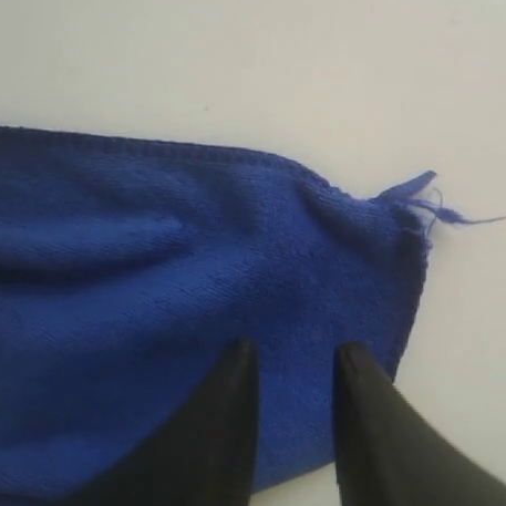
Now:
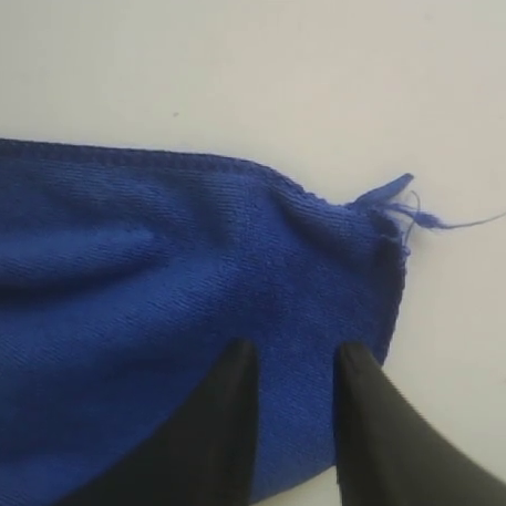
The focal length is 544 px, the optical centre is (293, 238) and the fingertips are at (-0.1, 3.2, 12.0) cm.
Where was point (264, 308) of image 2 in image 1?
[287, 297]
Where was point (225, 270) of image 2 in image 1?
[251, 259]
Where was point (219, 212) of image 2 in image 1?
[247, 202]
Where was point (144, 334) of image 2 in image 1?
[173, 318]
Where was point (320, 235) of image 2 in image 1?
[344, 227]
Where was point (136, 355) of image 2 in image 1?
[164, 339]
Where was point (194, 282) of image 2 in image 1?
[221, 270]
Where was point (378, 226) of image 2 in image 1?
[400, 220]
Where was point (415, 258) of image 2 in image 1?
[437, 252]
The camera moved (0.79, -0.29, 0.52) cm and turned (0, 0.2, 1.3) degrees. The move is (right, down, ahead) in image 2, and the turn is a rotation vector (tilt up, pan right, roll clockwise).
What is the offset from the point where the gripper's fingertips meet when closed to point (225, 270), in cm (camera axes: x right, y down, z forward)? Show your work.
In image 1: (251, 259)
Lens distortion: small
Without the rotation = (251, 259) rotated by (0, -0.2, -1.3) degrees = (250, 260)
Shift in x = 250 − 225 = 25 px
Pixels from centre = 250 − 293 = -43 px
Depth = (focal length × move right − pixels from centre × move ahead) ÷ shift = (544 × 0.79 − (-43) × 0.52) ÷ 25 = (429.76 − (-22.36)) ÷ 25 = 452.12 ÷ 25 = 18.1 cm
Right of the camera = (x − centre x) × depth ÷ focal length = (225 − 293) × 18.1 ÷ 544 = -2.3 cm
Down from the camera = (y − centre y) × depth ÷ focal length = (270 − 238) × 18.1 ÷ 544 = 1.1 cm
From the fingertips = (right, down, depth) − fingertips = (-2.3, 1.1, 18.1) − (-0.1, 3.2, 12.0) = (-2.2, -2.1, 6.1) cm
Between the fingers? no
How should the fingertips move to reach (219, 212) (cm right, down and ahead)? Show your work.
In image 1: (247, 202)
Lens distortion: small
Without the rotation = (247, 202) rotated by (0, -0.2, -1.3) degrees = (244, 203)
Shift in x = 244 − 219 = 25 px
Pixels from centre = 244 − 293 = -49 px
Depth = (focal length × move right − pixels from centre × move ahead) ÷ shift = (544 × 0.79 − (-49) × 0.52) ÷ 25 = (429.76 − (-25.48)) ÷ 25 = 455.24 ÷ 25 = 18.2 cm
Right of the camera = (x − centre x) × depth ÷ focal length = (219 − 293) × 18.2 ÷ 544 = -2.5 cm
Down from the camera = (y − centre y) × depth ÷ focal length = (212 − 238) × 18.2 ÷ 544 = -0.9 cm
From the fingertips = (right, down, depth) − fingertips = (-2.5, -0.9, 18.2) − (-0.1, 3.2, 12.0) = (-2.4, -4.1, 6.2) cm
Between the fingers? no
